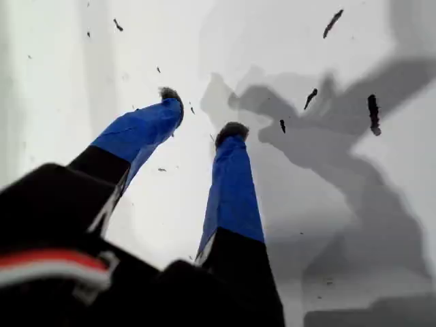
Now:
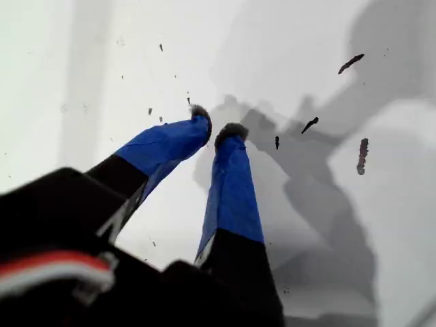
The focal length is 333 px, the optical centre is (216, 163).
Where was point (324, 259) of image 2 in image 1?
[363, 238]
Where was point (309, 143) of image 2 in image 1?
[314, 116]
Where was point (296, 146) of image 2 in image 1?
[302, 124]
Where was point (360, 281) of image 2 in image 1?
[408, 255]
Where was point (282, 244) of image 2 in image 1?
[315, 232]
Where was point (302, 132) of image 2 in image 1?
[305, 108]
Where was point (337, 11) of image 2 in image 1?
out of view
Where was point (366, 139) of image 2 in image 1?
[372, 96]
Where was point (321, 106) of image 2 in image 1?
[316, 75]
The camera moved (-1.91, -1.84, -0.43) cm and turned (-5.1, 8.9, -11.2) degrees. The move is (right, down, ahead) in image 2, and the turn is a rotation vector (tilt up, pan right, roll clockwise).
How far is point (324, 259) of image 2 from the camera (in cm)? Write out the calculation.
Same point in image 1: (363, 238)
Lens distortion: small
Corrected for the turn = (363, 238) rotated by (5.1, -8.9, 11.2) degrees = (290, 225)
Parallax in x = 290 - 324 = -34 px
Pixels from centre = 290 - 216 = 74 px
Depth = (focal length · move right - pixels from centre · move ahead) / parallax = (333 · (-1.91) - 74 · (-0.43)) / (-34) = (-636.03 - (-31.82)) / (-34) = -604.21 / (-34) = 17.8 cm
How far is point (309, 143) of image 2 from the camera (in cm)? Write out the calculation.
Same point in image 1: (314, 116)
Lens distortion: small
Corrected for the turn = (314, 116) rotated by (5.1, -8.9, 11.2) degrees = (271, 102)
Parallax in y = 102 - 143 = -41 px
Pixels from centre = 102 - 163 = -61 px
Depth = (focal length · move down - pixels from centre · move ahead) / parallax = (333 · (-1.84) - (-61) · (-0.43)) / (-41) = (-612.72 - 26.23) / (-41) = -638.95 / (-41) = 15.6 cm
